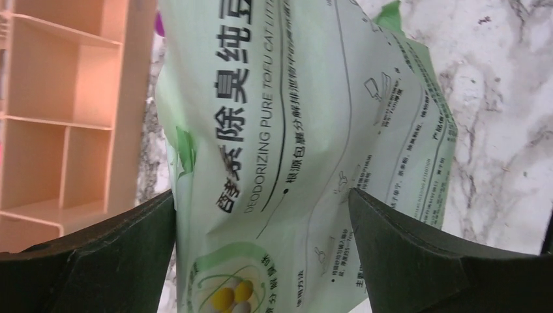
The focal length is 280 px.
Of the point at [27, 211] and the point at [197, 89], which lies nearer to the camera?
the point at [197, 89]
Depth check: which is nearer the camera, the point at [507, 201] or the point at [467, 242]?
the point at [467, 242]
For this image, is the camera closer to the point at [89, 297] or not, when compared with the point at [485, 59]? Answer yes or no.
yes
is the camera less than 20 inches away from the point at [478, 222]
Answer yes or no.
yes
